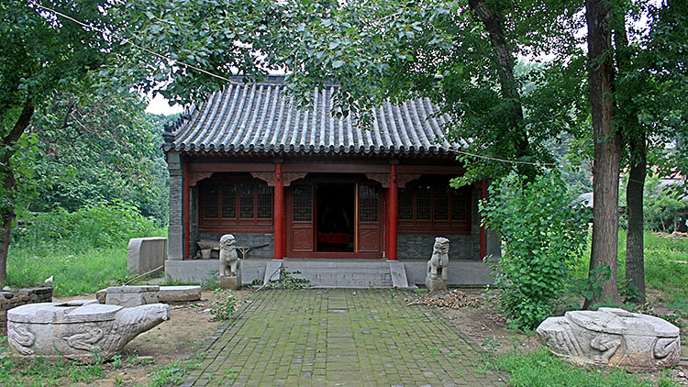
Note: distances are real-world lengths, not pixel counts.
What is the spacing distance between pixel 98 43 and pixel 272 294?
17.9 ft

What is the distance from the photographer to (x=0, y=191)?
7.62m

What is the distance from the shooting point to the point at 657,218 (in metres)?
22.1

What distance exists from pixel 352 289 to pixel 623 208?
599 cm

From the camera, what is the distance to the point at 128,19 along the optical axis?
639 centimetres

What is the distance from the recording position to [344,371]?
491cm

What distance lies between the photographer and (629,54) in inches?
269

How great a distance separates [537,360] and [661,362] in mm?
1246

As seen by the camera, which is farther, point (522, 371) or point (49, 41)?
point (49, 41)

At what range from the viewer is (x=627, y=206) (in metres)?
7.96

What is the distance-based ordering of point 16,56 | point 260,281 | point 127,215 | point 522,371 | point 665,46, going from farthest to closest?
1. point 127,215
2. point 260,281
3. point 16,56
4. point 665,46
5. point 522,371

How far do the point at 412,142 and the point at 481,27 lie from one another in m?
3.35

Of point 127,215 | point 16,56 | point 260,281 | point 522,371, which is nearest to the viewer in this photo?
point 522,371

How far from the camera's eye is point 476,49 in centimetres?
808

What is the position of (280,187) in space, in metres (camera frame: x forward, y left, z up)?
(11.38, 1.51, 0.14)

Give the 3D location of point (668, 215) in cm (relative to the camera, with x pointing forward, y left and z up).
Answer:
(2098, -1419, -94)

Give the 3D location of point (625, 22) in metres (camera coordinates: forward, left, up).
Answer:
(6.87, -4.03, 2.45)

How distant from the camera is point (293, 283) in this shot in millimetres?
10555

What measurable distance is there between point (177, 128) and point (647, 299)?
34.7 feet

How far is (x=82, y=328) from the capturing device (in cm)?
498

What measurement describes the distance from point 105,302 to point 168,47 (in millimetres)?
4611

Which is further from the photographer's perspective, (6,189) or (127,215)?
(127,215)

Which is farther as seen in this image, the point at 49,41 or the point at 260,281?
the point at 260,281
